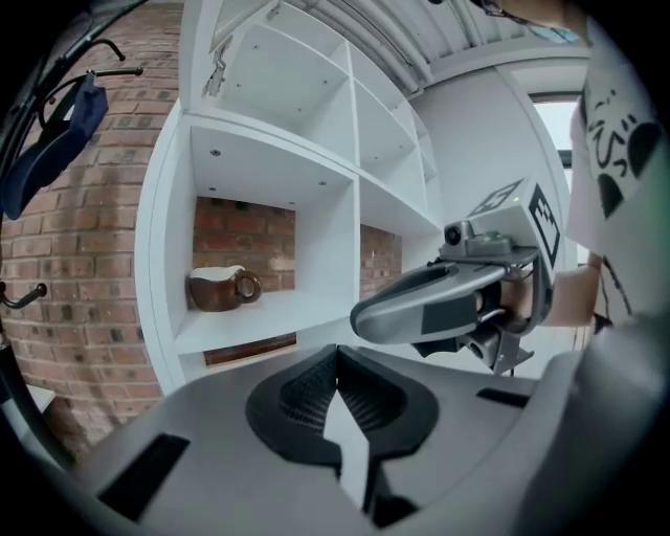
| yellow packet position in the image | no yellow packet visible |
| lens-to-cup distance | 20.7 cm |
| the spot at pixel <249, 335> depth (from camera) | 16.4 cm |
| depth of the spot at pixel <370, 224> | 64.6 cm |
